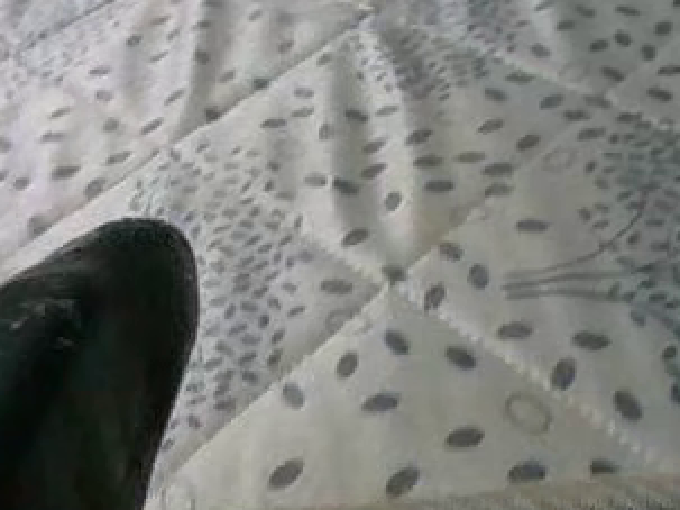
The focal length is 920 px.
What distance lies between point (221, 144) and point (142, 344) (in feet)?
0.705

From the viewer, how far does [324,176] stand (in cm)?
27.9

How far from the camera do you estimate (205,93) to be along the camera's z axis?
0.320 m

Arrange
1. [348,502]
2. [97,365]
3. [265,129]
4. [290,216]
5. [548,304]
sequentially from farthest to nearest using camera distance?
[265,129]
[290,216]
[548,304]
[348,502]
[97,365]

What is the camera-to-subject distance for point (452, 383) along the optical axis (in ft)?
0.727

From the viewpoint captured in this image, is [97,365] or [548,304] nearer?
[97,365]

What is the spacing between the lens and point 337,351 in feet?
0.767

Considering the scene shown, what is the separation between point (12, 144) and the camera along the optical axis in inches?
12.59

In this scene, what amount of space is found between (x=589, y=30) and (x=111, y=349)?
264 millimetres

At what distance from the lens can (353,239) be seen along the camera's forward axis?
259 mm

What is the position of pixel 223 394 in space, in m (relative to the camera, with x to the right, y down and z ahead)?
(-0.028, 0.034, 0.232)

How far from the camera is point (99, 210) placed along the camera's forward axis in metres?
0.288

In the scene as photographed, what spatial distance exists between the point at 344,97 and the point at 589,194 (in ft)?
0.304

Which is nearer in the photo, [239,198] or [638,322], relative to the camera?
[638,322]

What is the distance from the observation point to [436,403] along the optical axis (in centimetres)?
21.9

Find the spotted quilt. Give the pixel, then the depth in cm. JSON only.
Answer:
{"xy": [488, 122], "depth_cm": 28.2}

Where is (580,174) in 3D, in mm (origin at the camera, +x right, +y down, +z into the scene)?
(70, -23, 259)

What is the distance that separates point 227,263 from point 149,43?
12.6cm
